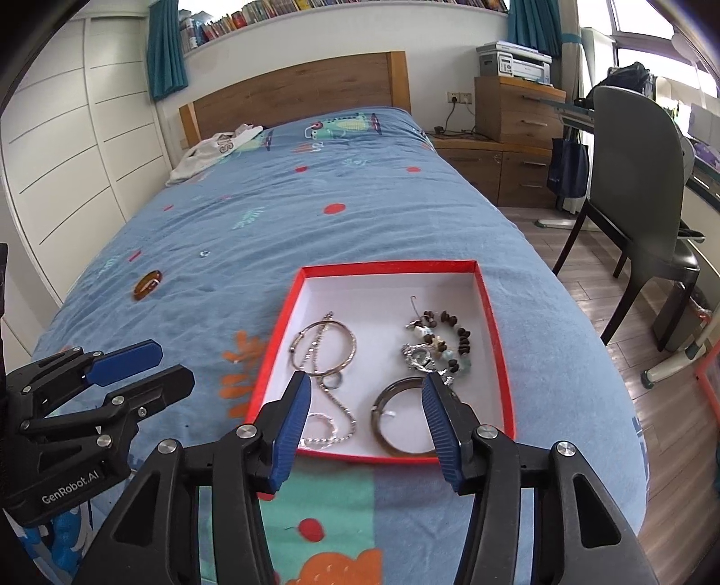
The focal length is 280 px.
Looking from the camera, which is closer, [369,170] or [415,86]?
[369,170]

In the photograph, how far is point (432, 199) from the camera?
510 mm

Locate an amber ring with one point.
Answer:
(146, 284)

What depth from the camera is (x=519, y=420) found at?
192 mm

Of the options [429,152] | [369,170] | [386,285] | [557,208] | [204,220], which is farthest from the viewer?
[557,208]

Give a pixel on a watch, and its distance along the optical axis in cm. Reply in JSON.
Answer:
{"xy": [420, 357], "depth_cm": 24.4}

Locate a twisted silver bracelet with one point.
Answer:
(322, 429)

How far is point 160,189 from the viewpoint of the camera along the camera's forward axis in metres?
1.493

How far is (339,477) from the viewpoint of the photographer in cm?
18.1

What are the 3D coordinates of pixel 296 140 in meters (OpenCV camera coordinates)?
(-0.347, -0.820, 1.159)

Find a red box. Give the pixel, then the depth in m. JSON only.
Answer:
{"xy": [386, 267], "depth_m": 0.307}

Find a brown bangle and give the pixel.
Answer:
(400, 418)

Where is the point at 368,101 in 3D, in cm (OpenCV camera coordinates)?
(1.3, -126.4, 137.4)

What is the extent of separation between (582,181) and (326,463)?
1.765m

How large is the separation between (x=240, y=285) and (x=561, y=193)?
1609mm

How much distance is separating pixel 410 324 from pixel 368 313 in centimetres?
5.0

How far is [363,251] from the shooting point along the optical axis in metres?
0.392

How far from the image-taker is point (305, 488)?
0.176 metres

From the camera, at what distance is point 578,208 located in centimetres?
130.8

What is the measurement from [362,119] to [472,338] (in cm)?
132.4

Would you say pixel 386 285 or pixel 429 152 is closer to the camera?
pixel 386 285

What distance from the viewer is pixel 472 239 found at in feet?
1.273
